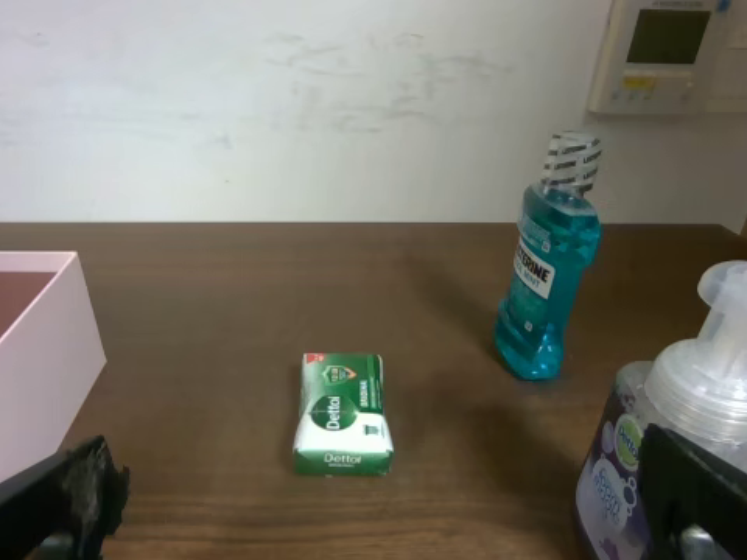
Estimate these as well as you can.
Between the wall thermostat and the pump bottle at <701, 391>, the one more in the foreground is the pump bottle.
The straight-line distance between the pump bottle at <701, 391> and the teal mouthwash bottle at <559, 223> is 15.6 centimeters.
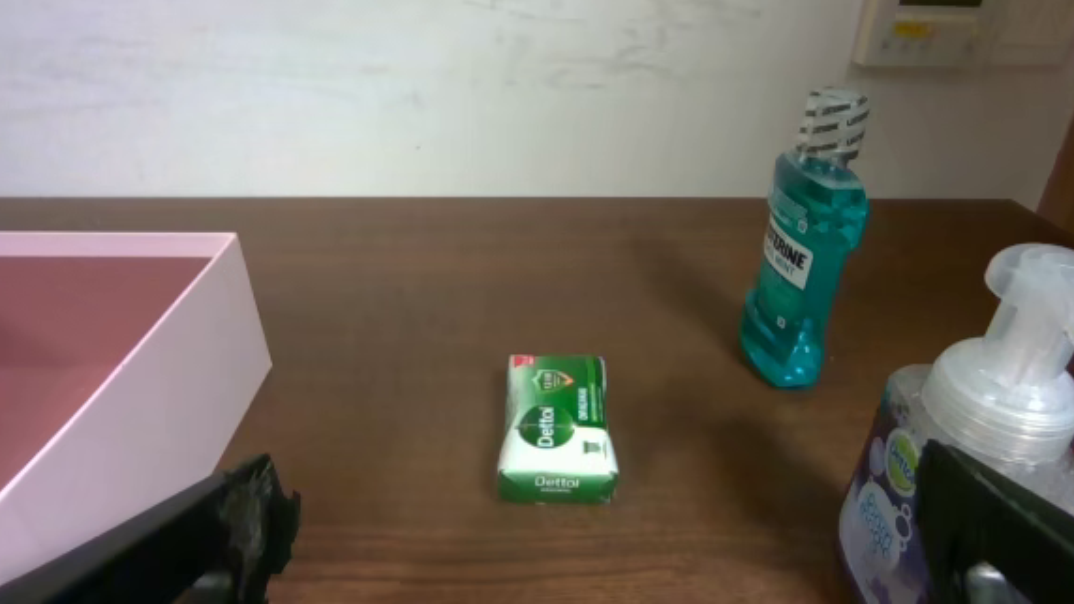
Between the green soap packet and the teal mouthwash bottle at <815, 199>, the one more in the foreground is the green soap packet.
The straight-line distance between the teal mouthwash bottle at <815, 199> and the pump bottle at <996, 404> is 15.9 centimeters.
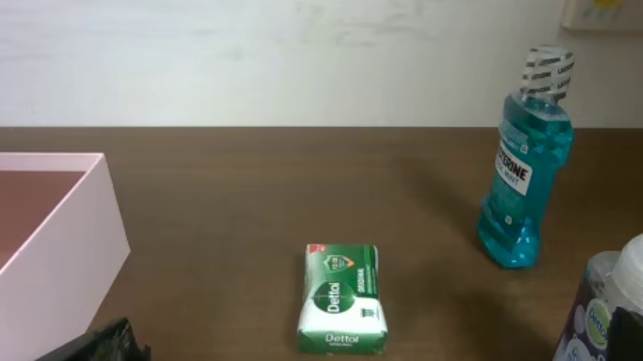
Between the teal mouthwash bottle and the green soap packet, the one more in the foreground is the green soap packet.
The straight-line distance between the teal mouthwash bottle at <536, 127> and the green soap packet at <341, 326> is 19.7 centimeters.
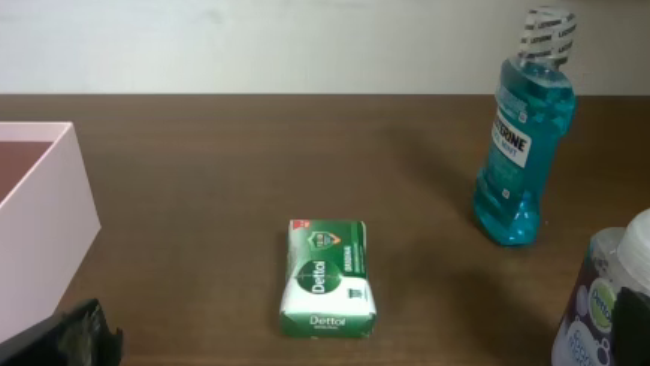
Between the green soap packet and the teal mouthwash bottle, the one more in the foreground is the green soap packet.
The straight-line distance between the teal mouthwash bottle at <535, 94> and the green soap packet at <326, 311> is 19.8 centimeters.
